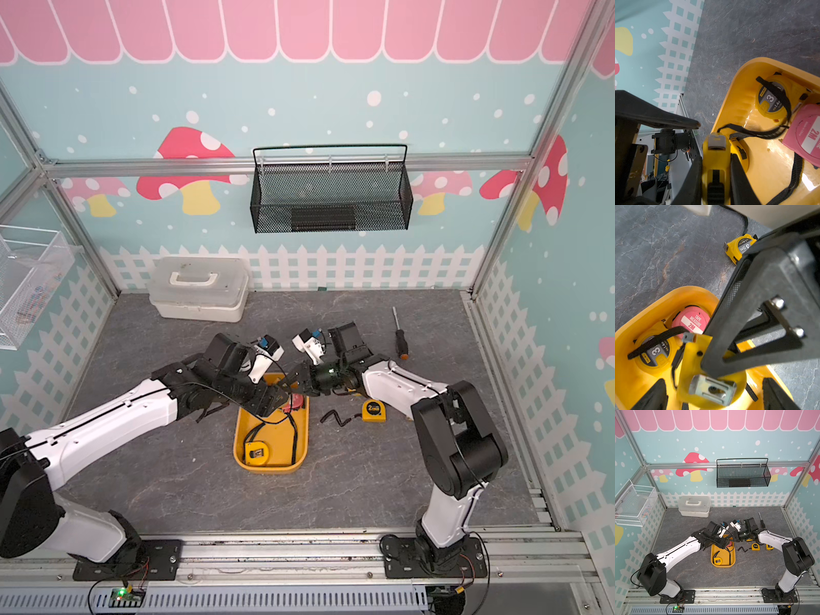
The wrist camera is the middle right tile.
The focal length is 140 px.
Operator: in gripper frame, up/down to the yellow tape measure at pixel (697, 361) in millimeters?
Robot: Up 15 millimeters
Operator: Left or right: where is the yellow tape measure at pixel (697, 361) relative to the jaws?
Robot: Left
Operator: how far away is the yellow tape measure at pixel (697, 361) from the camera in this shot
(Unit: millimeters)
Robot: 96 millimeters
